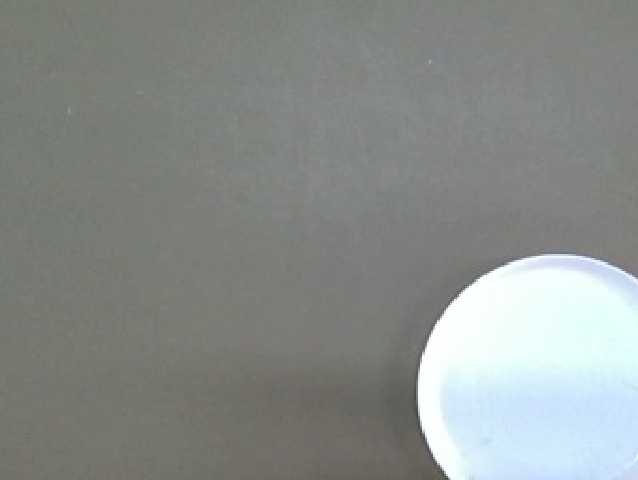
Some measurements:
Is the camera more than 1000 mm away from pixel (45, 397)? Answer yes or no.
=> No
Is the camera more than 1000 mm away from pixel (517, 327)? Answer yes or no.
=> No
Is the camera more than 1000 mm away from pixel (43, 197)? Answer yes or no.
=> No
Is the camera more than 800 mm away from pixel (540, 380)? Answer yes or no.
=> No
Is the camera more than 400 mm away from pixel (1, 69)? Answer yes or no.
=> Yes
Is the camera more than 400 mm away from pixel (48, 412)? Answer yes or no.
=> Yes
